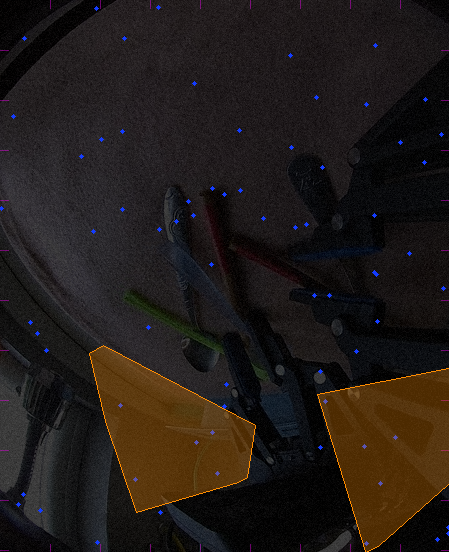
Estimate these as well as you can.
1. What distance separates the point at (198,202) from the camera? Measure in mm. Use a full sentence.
Relative to the camera, the point at (198,202) sits at a depth of 99 millimetres.
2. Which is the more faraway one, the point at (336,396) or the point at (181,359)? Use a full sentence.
Between the point at (336,396) and the point at (181,359), the greater distance from the camera belongs to the point at (181,359).
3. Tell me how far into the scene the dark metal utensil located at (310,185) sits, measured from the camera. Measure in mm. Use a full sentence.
The z-distance from the camera to the dark metal utensil located at (310,185) is 87 millimetres.
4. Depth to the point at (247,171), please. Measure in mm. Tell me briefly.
The camera depth at the point at (247,171) is 87 millimetres.
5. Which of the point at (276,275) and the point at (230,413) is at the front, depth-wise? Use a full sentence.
Comparing how far the point at (276,275) and the point at (230,413) are from the camera, the nearer is the point at (276,275).
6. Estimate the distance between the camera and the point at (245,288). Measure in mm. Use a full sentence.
The distance from the camera to the point at (245,288) is 136 millimetres.
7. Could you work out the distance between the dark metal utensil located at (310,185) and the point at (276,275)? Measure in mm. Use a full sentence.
In the real scene, the dark metal utensil located at (310,185) and the point at (276,275) are separated by 59 millimetres, point to point.
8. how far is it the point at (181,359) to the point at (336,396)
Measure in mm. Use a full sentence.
Going straight from the point at (181,359) to the point at (336,396) covers 158 millimetres.
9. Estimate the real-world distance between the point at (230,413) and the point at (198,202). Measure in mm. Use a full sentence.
Between the point at (230,413) and the point at (198,202), the distance is 155 millimetres.
